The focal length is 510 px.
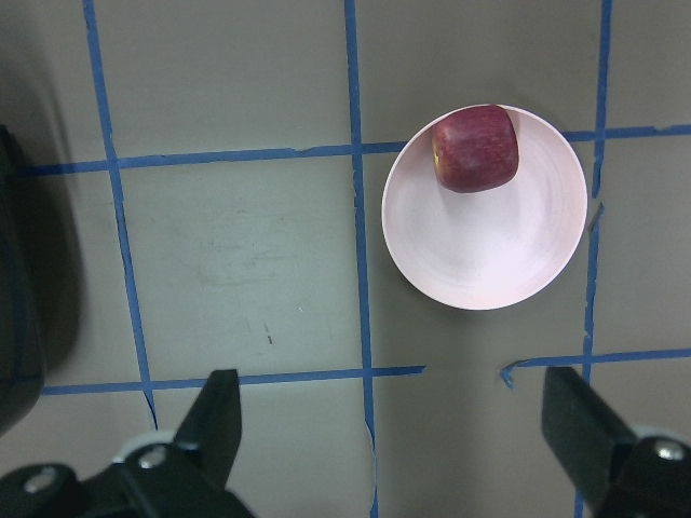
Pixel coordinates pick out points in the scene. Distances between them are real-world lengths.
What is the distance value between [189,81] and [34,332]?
282 mm

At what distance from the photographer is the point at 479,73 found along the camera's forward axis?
47.6cm

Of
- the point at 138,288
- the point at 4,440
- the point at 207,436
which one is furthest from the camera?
the point at 4,440

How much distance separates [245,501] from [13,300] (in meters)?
0.324

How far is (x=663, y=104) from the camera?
48.6 cm

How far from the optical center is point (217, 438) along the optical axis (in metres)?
0.115

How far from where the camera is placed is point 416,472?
570 mm

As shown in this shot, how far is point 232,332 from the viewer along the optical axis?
528 mm

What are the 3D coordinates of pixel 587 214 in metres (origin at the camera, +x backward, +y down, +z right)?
(-0.509, -0.043, 0.235)

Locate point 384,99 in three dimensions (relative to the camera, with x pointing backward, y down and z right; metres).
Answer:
(-0.480, -0.149, 0.029)

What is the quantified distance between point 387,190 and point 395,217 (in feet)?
0.099

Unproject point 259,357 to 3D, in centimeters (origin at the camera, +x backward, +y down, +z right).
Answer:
(-53.5, 10.7, -10.0)

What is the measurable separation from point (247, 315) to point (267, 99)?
0.217 meters

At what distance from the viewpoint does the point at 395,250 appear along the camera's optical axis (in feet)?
1.593

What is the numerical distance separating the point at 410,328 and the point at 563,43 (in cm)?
31.3

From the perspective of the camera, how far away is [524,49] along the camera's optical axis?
1.549 ft

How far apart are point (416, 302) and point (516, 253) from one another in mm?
113

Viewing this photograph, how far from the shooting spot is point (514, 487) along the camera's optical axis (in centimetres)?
57.7

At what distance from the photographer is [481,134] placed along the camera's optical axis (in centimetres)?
41.8

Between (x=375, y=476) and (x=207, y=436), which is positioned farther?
(x=375, y=476)

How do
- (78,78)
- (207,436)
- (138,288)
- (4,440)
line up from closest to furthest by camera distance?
(207,436) → (78,78) → (138,288) → (4,440)

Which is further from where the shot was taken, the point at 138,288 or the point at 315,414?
the point at 315,414

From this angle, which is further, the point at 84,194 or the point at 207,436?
the point at 84,194
